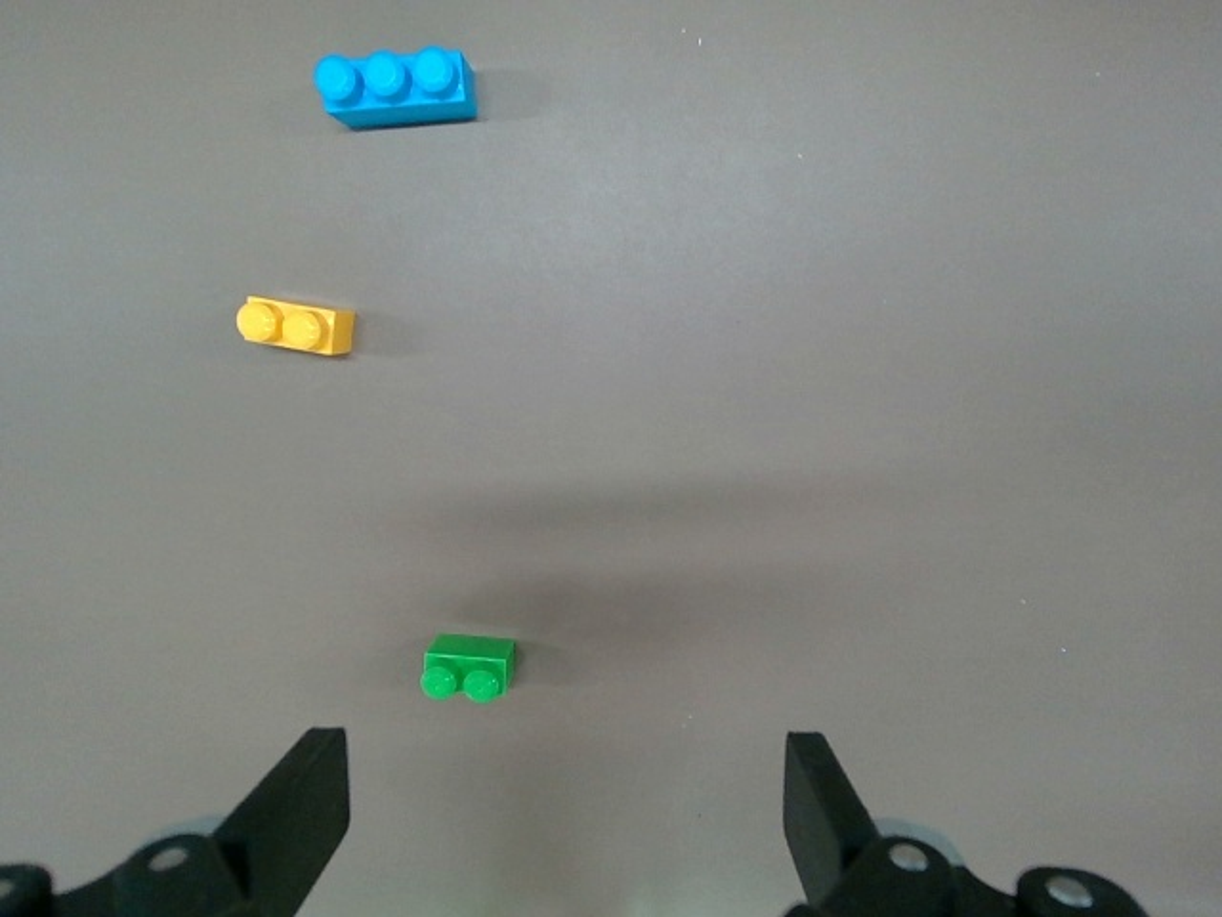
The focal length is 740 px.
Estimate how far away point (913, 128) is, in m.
0.51
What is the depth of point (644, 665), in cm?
59.3
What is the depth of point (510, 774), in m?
0.61
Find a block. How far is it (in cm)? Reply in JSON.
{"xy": [426, 86], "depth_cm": 47.1}
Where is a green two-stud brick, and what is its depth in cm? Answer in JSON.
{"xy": [464, 663], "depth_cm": 55.5}
